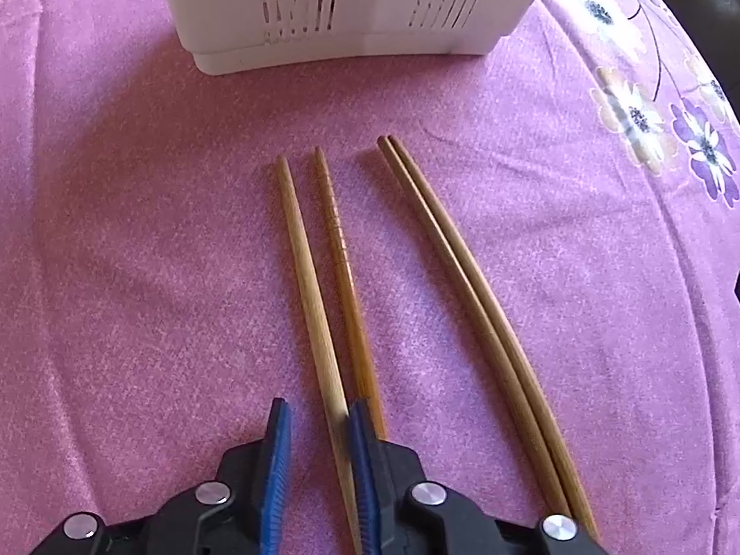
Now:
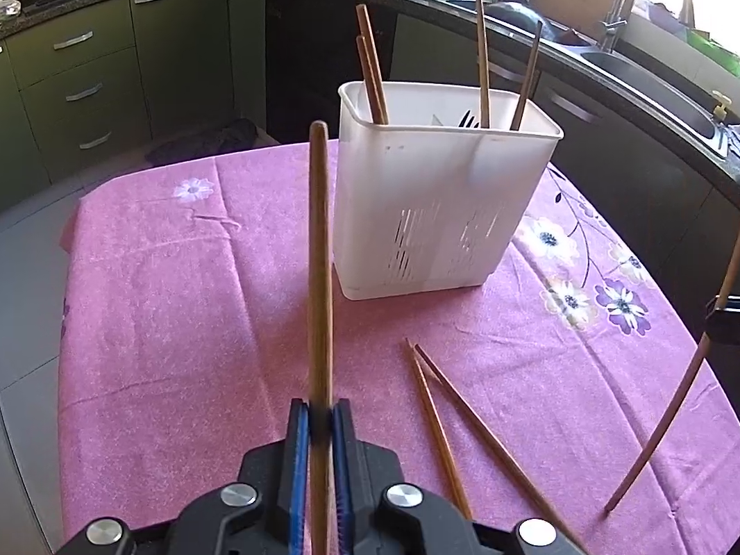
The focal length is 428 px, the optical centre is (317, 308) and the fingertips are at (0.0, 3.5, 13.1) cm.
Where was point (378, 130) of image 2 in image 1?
out of view
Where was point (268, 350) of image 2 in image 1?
[48, 195]
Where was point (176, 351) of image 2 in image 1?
out of view
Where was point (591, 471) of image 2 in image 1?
[633, 449]
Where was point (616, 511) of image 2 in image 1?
[651, 515]
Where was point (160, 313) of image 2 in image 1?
out of view
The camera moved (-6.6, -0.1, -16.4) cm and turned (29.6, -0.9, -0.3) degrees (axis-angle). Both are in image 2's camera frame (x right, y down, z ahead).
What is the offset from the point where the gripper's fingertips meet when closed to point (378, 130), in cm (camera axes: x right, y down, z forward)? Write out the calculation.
Same point in image 1: out of view, so can't triangulate
Depth by eye ≈ 21.1 cm
Right of the camera ≈ 3.2 cm
Down from the camera ≈ -9.4 cm
From the fingertips = (right, down, depth) − fingertips = (3.2, -9.4, 21.1) − (0.0, 3.5, 13.1) = (3.2, -12.9, 8.0) cm
Would closing now pinch that exact spot? no
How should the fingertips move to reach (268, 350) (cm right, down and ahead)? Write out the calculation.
Same point in image 1: (48, 195)
Lens distortion: too large to triangulate
Depth by eye ≈ 30.7 cm
Right of the camera = (x − centre x) × depth / focal length = (268 − 317) × 30.7 / 428 = -3.5 cm
Down from the camera = (y − centre y) × depth / focal length = (350 − 308) × 30.7 / 428 = 3.0 cm
From the fingertips = (right, down, depth) − fingertips = (-3.5, 3.0, 30.7) − (0.0, 3.5, 13.1) = (-3.5, -0.5, 17.6) cm
Would closing now pinch that exact spot? no
